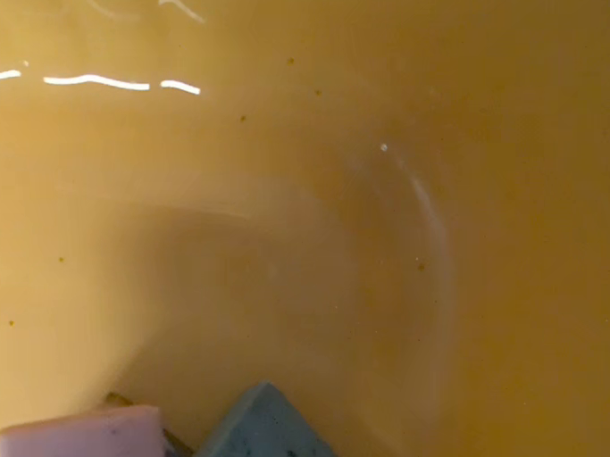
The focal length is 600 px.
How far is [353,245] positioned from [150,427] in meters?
0.054

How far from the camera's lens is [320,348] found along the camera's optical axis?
0.400 ft

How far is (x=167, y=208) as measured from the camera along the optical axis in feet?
0.391

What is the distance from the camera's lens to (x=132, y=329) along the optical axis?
11.8 cm

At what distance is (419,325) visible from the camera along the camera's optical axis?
0.405ft

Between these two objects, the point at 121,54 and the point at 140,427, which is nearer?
the point at 140,427

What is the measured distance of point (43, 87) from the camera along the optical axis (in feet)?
0.379

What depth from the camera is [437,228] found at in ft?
0.403

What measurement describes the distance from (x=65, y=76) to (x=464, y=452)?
0.100 m

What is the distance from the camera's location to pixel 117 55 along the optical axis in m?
0.115

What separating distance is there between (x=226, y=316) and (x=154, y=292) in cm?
1.5

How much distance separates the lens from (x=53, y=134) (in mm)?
117

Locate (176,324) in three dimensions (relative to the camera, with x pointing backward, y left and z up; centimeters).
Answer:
(-11.9, 2.6, -1.8)

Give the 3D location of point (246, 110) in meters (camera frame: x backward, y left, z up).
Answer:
(-0.120, 0.012, 0.020)

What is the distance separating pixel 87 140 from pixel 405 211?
0.062 meters

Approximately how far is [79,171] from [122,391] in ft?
0.140

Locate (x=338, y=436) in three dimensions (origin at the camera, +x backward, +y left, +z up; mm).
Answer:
(-121, -7, -39)

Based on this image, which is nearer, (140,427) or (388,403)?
(140,427)

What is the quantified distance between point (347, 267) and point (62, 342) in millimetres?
59

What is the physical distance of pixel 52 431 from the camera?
81mm
